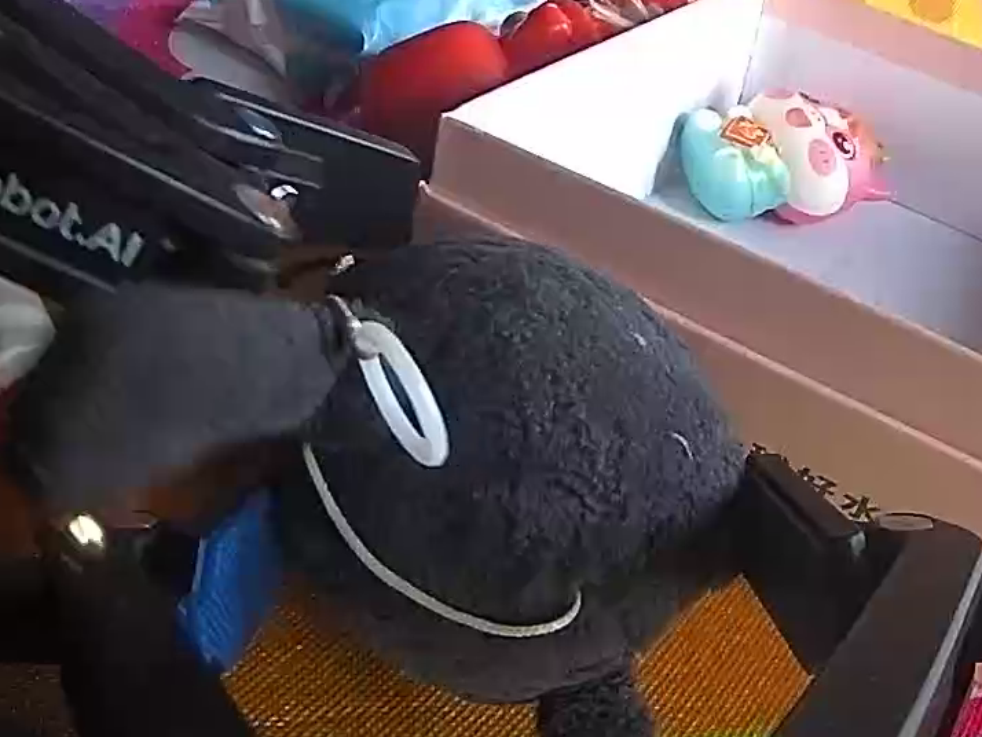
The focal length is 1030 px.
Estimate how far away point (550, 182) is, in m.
0.197
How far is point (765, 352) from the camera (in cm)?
18.1
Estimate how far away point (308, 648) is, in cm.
17.0
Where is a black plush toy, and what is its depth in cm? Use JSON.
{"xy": [512, 568], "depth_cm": 11.0}
